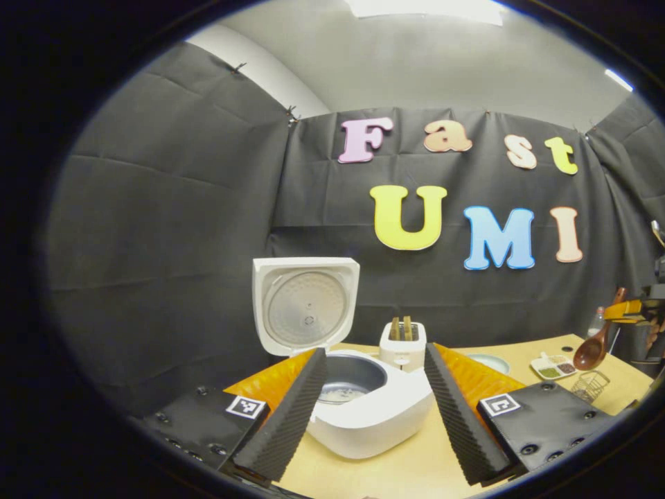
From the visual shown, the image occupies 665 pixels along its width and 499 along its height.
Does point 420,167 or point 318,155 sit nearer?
point 420,167

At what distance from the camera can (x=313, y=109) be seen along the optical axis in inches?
97.46

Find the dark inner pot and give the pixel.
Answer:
(348, 375)

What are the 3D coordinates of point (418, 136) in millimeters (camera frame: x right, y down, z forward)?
(433, -703, 992)

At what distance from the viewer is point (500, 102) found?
58.14 inches

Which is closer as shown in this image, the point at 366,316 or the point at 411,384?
the point at 411,384

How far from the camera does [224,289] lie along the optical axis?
3.044 ft

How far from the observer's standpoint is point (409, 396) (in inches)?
10.74

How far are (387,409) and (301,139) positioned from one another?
151.3 cm

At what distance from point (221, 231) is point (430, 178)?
3.372 feet

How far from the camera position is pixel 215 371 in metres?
0.784

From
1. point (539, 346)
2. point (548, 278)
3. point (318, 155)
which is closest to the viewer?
point (539, 346)

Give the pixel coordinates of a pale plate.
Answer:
[490,362]

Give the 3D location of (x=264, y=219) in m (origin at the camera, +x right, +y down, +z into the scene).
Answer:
(-0.375, -0.185, 1.169)

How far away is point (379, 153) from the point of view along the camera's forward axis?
1066 mm

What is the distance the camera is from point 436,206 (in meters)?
0.927

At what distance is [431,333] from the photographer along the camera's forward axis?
2.969 ft

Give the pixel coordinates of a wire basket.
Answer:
[588, 385]

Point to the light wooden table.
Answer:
(406, 471)

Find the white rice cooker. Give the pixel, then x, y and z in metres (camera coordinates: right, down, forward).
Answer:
(371, 414), at (0.042, 0.277, 0.236)

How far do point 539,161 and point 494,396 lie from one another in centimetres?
137.9

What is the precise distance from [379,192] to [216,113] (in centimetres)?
96.1

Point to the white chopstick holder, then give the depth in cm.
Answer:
(402,345), 55.5 cm
